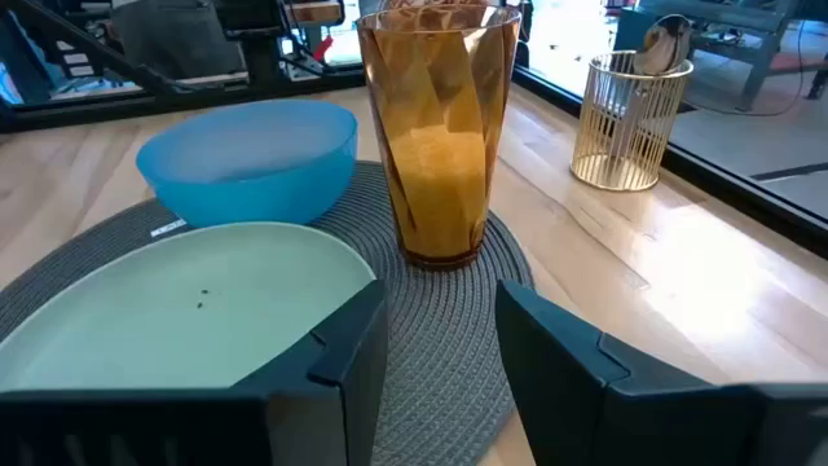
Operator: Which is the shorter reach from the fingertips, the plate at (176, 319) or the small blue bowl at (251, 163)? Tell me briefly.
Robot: the plate
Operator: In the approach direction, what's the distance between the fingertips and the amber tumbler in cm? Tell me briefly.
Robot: Looks like 12.7 cm.
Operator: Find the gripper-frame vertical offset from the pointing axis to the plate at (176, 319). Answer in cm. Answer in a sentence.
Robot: Go 8.8 cm down.
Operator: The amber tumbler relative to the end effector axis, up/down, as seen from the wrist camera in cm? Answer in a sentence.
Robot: I'd say 6.9 cm up.
